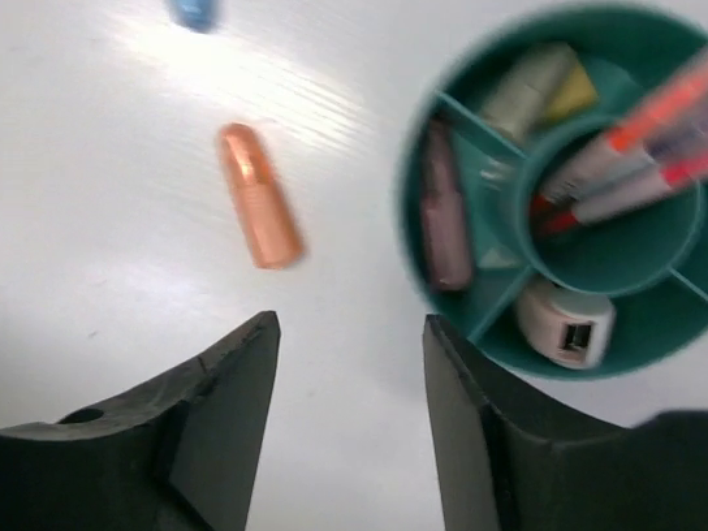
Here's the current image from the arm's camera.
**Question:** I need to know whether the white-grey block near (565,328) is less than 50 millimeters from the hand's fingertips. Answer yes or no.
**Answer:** no

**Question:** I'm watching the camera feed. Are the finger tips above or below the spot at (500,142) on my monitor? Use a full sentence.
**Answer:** The finger tips appear below the spot at (500,142) in the photo.

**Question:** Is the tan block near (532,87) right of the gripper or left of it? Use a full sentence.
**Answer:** The lateral correction needed for the tan block near (532,87) is to the right.

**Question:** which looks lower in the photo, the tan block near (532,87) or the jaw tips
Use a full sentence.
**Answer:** The jaw tips are lower in the photo.

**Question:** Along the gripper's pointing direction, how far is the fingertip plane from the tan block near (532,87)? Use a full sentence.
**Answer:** The approach depth from the fingertips to the tan block near (532,87) is about 12.0 centimeters.

